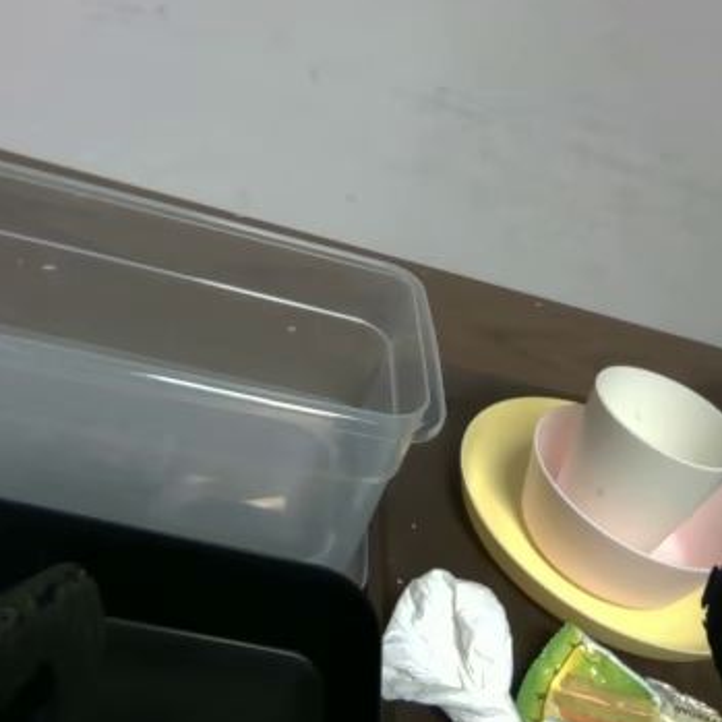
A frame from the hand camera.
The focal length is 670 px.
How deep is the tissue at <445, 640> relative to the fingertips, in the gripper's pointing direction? 11.0 cm
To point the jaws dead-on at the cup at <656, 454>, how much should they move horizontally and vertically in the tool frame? 11.2 cm right / 9.3 cm down
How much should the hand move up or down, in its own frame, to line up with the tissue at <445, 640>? 13.3 cm down
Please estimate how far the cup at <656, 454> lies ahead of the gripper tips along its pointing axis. 17.5 cm
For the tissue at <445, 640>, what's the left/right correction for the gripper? 1.8 cm right
